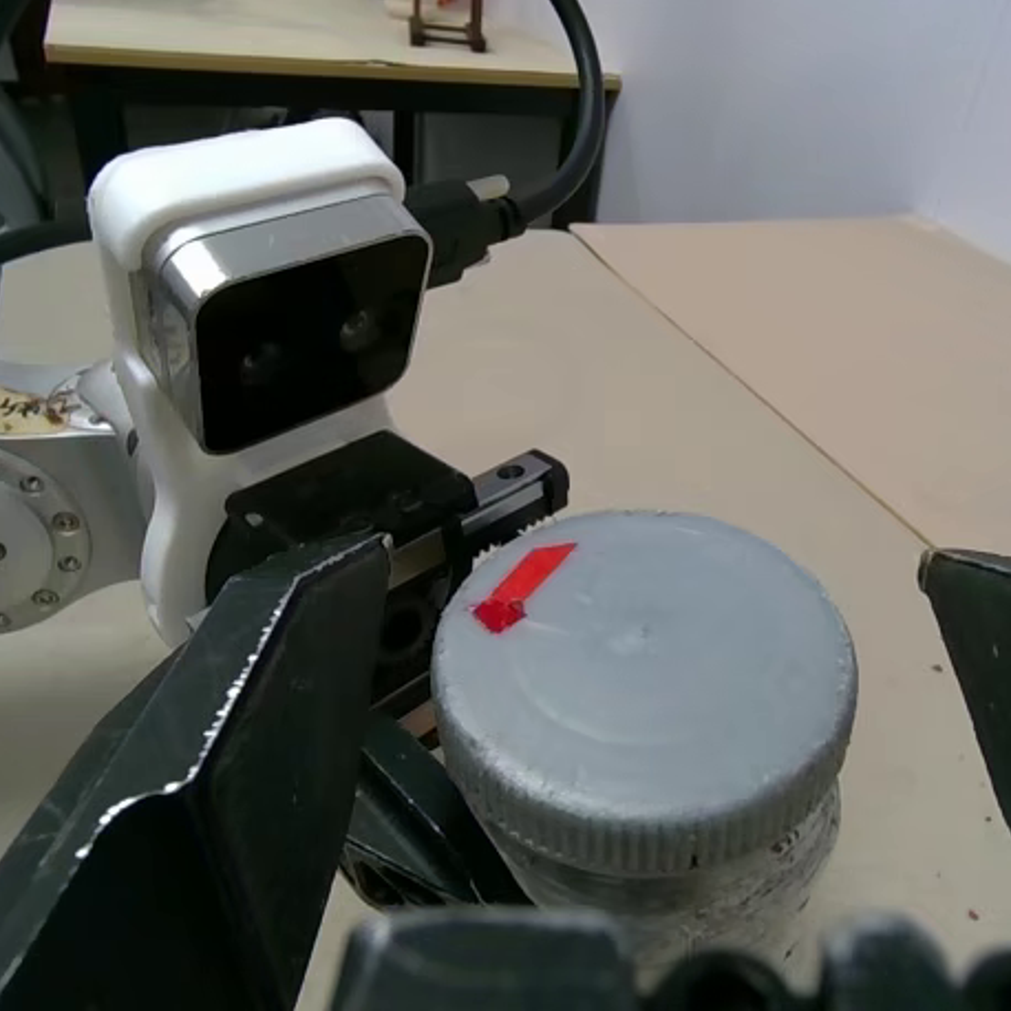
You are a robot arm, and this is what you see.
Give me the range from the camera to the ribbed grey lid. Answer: Roughly 9.2 centimetres.
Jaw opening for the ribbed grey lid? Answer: 4.7 centimetres or so.
